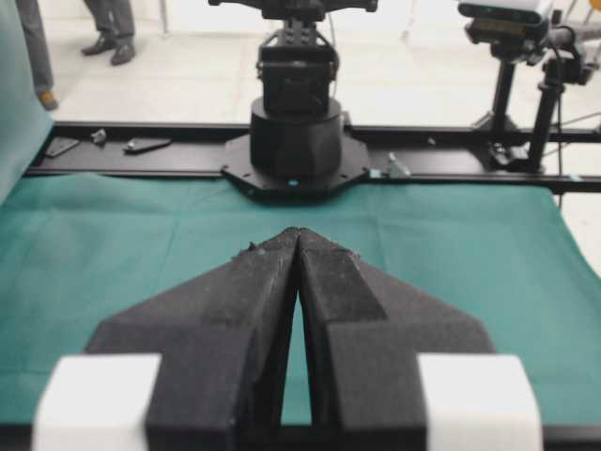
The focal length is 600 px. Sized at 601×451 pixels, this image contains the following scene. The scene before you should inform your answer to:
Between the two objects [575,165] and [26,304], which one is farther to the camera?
[575,165]

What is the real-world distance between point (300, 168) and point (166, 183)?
0.156 metres

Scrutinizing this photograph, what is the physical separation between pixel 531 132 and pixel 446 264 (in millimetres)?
333

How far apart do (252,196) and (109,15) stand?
2791 mm

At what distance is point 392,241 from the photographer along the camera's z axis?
0.619 m

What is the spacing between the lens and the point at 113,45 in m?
3.188

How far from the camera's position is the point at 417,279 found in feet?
1.873

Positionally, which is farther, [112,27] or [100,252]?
[112,27]

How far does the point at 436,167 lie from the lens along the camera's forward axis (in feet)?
2.540

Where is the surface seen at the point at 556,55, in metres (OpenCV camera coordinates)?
(0.347, -0.215, 0.773)

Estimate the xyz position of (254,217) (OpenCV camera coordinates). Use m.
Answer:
(-0.037, -0.004, 0.643)

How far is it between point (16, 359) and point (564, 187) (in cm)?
64.9

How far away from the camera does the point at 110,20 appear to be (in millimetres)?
3101

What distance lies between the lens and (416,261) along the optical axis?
1.952 feet

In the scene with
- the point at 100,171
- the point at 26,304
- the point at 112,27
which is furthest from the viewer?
the point at 112,27

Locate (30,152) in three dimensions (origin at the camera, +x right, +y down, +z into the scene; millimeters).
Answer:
(-301, -80, 692)

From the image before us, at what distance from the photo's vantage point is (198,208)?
0.653m

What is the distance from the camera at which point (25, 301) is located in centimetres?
50.6

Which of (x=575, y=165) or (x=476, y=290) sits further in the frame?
(x=575, y=165)

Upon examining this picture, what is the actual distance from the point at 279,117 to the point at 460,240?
0.235 metres

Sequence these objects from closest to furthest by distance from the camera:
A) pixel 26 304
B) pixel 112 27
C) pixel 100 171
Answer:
pixel 26 304 → pixel 100 171 → pixel 112 27

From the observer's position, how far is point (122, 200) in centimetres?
65.4

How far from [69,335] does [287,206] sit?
278 mm
